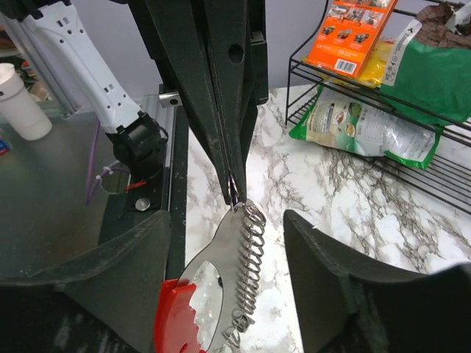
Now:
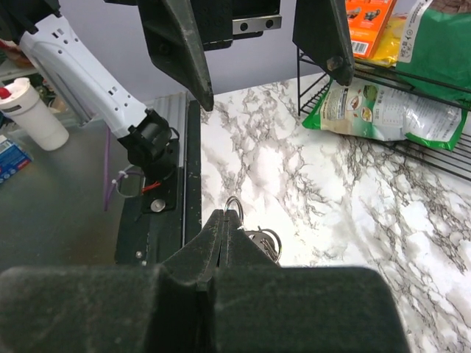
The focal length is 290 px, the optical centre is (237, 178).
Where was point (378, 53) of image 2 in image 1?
[365, 74]
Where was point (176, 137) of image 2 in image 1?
[165, 137]
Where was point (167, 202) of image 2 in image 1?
[152, 201]
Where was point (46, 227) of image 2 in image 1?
[24, 220]
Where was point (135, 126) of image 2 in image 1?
[125, 126]
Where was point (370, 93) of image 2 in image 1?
[354, 110]
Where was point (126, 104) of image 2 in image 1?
[119, 104]
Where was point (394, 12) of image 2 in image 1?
[381, 36]
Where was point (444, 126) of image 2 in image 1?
[419, 147]
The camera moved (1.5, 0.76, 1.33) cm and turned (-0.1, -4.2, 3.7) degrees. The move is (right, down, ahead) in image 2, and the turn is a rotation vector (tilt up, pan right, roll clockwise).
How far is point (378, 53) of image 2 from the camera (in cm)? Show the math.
Match in image 1: (365, 74)
Lens distortion: small
Without the rotation = (365, 74) rotated by (0.1, 4.2, -3.7) degrees = (384, 61)
Parallax in y = 61 − 53 = 8 px, too small to triangulate
Depth ≈ 46.8 cm
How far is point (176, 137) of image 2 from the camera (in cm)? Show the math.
Match in image 1: (165, 137)
Lens distortion: small
Without the rotation = (165, 137) rotated by (0.1, 4.2, -3.7) degrees = (185, 141)
Parallax in x = 185 − 176 = 9 px, too small to triangulate
Depth ≈ 68.6 cm
